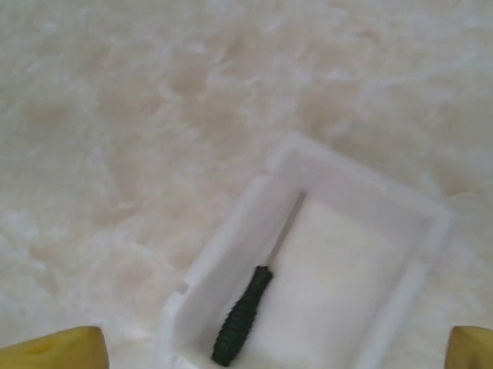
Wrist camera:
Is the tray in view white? Yes, it's white.
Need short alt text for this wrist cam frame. Small hand tool in a white tray
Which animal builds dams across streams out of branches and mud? The beaver
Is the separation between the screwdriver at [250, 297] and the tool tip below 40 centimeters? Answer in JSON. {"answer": true}
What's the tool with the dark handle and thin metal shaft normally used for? It's normally used for turning screws.
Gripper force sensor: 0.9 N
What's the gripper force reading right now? The gripper force sensor reads 0.9 N.
